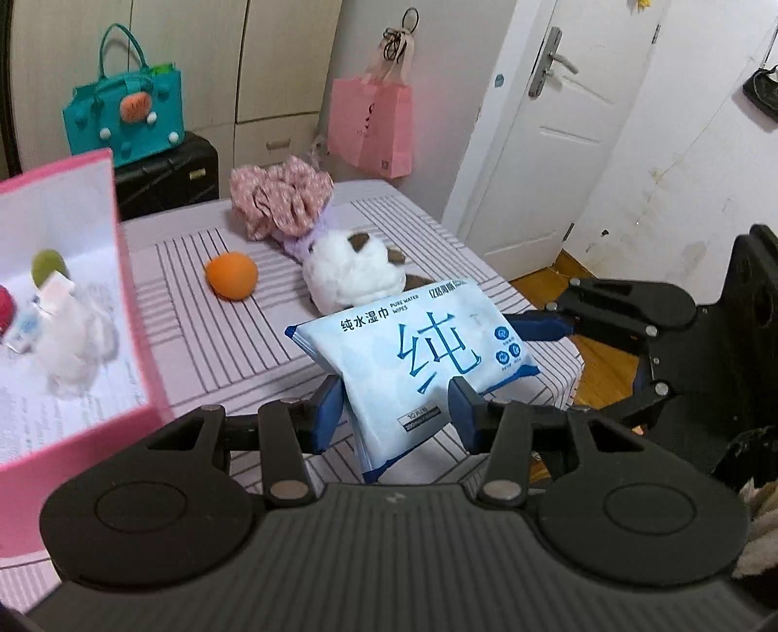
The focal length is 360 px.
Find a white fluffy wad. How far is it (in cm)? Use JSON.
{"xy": [341, 277], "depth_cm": 27.2}
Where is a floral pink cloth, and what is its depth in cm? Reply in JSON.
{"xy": [285, 198], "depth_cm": 32.5}
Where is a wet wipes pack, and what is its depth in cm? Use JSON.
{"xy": [395, 352], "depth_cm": 17.4}
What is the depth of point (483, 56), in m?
0.699
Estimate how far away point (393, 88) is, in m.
0.845
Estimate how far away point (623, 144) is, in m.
1.284
